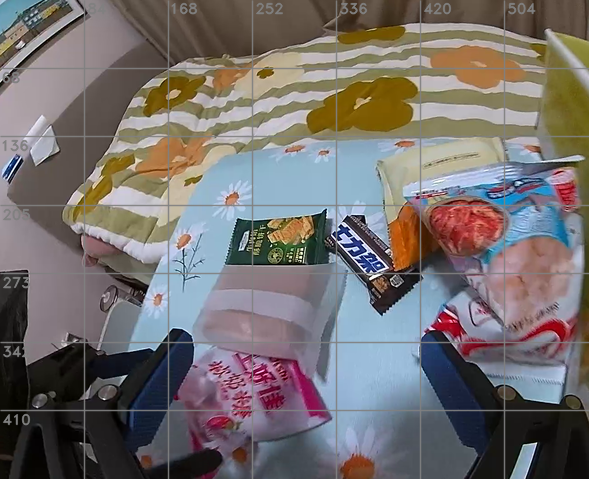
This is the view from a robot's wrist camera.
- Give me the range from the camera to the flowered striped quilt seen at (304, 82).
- 78.3 centimetres
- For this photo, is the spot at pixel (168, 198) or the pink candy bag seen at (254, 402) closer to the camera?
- the pink candy bag seen at (254, 402)
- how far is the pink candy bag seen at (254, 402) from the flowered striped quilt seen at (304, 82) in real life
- 87.6 centimetres
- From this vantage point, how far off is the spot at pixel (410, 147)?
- 25.6 centimetres
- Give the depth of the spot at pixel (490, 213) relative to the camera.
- 10.5 centimetres
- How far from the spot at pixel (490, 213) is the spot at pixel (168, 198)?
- 69.3 centimetres
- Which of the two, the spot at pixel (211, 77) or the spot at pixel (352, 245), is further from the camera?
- the spot at pixel (211, 77)
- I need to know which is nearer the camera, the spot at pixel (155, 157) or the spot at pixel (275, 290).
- the spot at pixel (275, 290)
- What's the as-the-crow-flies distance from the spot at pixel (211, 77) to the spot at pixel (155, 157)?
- 53.6 centimetres
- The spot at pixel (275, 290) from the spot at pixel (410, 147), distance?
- 19.9 centimetres
